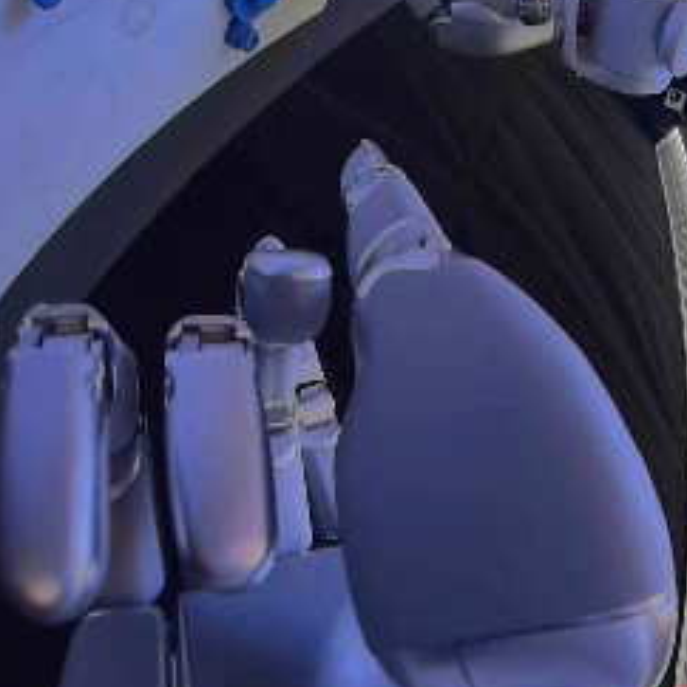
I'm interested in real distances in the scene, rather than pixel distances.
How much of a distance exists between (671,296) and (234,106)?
1.94 meters

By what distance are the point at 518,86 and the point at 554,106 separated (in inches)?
10.55

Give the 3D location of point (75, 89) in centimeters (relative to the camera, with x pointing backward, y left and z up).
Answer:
(-15.0, 13.8, 10.0)

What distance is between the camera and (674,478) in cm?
95.6

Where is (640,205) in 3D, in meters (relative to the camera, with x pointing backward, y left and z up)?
(-1.505, -1.479, 0.543)

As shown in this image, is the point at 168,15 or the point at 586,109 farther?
the point at 586,109

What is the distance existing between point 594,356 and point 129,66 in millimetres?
1074

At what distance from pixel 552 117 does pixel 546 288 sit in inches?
31.46

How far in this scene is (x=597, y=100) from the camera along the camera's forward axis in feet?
5.76

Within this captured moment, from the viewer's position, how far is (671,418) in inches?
41.10

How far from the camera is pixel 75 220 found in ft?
0.72

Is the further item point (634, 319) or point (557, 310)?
point (634, 319)

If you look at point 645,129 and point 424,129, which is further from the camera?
point 645,129

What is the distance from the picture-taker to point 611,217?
4.101ft

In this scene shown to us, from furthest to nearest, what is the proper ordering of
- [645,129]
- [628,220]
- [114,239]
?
1. [645,129]
2. [628,220]
3. [114,239]

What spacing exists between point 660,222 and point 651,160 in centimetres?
74.5

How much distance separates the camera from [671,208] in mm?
1791

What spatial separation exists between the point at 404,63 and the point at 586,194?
80.5 cm

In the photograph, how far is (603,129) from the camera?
1598 millimetres

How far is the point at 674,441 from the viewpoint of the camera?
39.94 inches

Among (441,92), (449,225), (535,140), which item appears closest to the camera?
(449,225)

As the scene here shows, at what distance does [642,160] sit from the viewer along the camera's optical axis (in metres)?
1.86

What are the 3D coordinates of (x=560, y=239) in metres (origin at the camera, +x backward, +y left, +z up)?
(-0.976, -0.625, 0.237)
